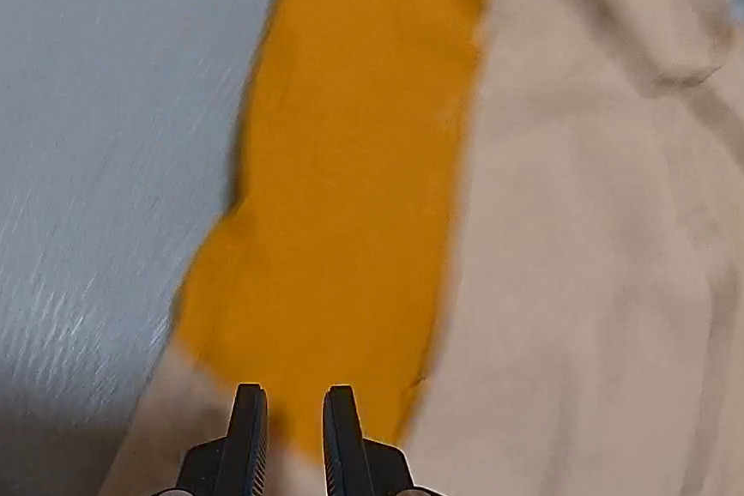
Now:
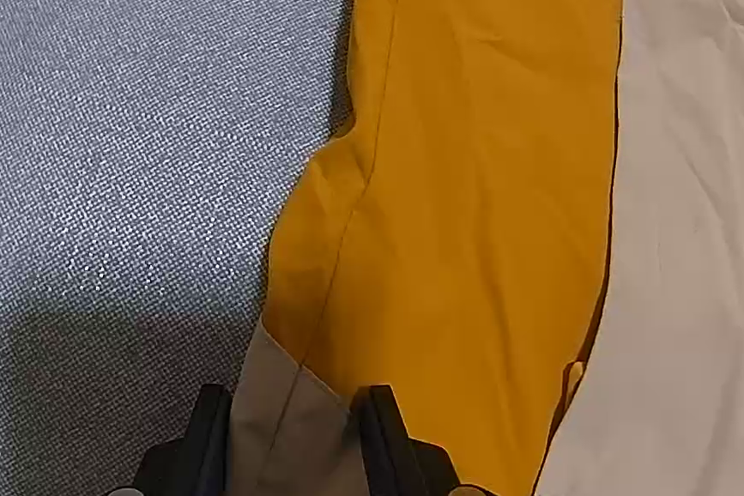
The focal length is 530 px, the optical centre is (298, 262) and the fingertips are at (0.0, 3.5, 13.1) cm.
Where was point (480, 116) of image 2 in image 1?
[338, 197]
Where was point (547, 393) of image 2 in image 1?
[390, 406]
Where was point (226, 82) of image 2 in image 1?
[152, 169]
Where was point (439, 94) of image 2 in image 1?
[309, 180]
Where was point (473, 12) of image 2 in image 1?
[345, 113]
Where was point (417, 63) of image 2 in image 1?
[294, 156]
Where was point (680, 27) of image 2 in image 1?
[527, 116]
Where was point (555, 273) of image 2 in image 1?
[394, 316]
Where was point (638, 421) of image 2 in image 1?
[476, 433]
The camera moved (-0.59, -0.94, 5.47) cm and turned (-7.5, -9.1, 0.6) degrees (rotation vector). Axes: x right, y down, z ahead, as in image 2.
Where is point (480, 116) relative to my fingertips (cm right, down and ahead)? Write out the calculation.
Match in image 1: (338, 197)
Lens distortion: too large to triangulate
Estimated depth ≈ 14.2 cm
Right of the camera ≈ 5.2 cm
Down from the camera ≈ -4.2 cm
From the fingertips = (right, down, depth) - fingertips = (5.2, -4.2, 14.2) - (0.0, 3.5, 13.1) = (5.2, -7.7, 1.1) cm
Between the fingers? no
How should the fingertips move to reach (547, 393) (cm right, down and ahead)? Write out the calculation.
Match in image 1: (390, 406)
Lens distortion: too large to triangulate
Estimated depth ≈ 14.0 cm
Right of the camera ≈ 7.3 cm
Down from the camera ≈ 3.8 cm
From the fingertips = (right, down, depth) - fingertips = (7.3, 3.8, 14.0) - (0.0, 3.5, 13.1) = (7.3, 0.3, 0.9) cm
Between the fingers? no
